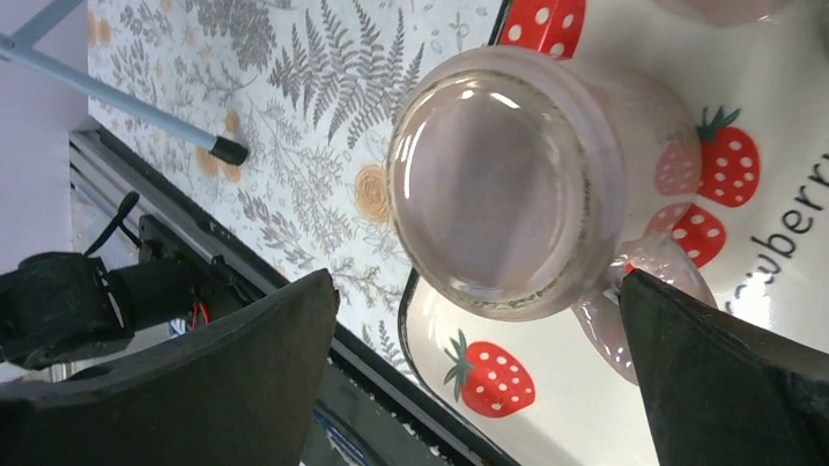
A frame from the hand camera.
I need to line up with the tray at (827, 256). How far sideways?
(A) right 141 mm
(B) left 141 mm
(A)
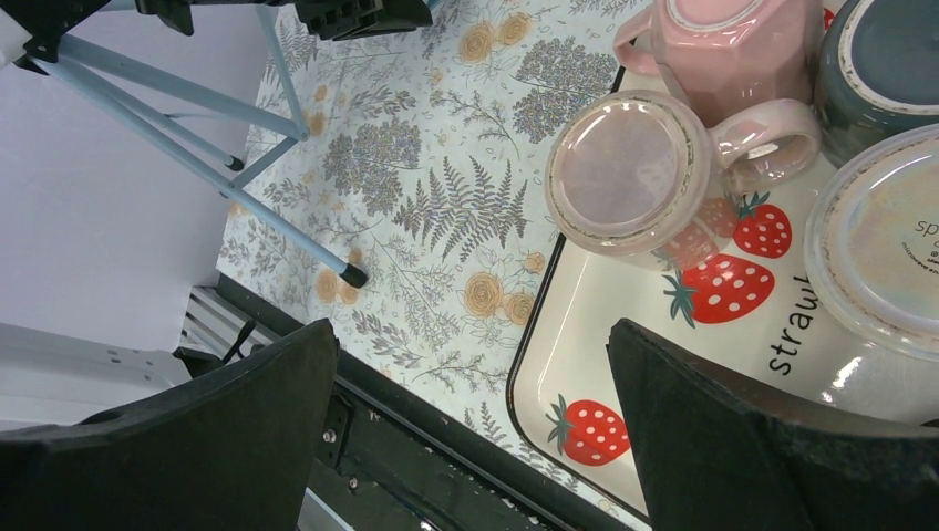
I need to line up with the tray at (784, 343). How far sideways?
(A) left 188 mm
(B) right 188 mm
(B)
